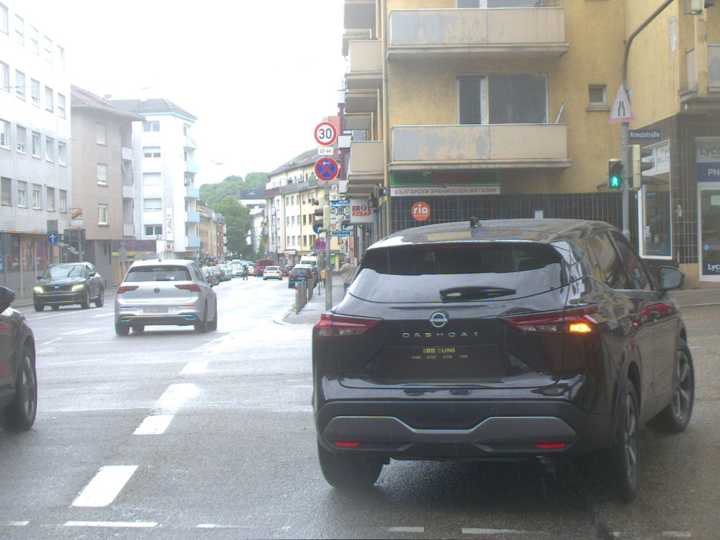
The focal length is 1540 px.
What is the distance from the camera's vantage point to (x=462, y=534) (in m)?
8.03

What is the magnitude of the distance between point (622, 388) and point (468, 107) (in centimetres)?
3175

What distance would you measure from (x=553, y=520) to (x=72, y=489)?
3144 mm

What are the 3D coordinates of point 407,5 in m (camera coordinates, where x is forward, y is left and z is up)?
(39.32, -1.19, 6.71)

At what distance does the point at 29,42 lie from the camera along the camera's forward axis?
78152mm

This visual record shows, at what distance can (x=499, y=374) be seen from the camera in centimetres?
804

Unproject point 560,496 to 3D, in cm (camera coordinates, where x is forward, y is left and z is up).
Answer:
(824, -107, -120)

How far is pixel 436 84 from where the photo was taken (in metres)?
39.4

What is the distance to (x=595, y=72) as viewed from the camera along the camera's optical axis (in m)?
39.5

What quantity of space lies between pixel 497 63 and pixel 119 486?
1214 inches

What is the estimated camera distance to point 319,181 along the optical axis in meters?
37.4

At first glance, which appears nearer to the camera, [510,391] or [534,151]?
[510,391]

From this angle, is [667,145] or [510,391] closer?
[510,391]

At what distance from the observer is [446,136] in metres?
38.2

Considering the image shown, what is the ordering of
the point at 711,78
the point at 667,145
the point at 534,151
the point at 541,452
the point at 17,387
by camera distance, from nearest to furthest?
the point at 541,452 < the point at 17,387 < the point at 711,78 < the point at 667,145 < the point at 534,151

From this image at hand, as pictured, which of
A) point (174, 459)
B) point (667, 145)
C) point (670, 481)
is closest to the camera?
point (670, 481)

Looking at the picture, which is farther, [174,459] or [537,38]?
[537,38]

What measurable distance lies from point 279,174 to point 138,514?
2929cm

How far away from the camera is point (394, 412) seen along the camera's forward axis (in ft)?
27.1

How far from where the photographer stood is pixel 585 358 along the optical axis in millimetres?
7969

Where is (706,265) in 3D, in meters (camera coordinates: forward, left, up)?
(33.61, -7.55, 0.10)

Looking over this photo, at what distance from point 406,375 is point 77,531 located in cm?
193

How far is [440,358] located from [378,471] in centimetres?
77
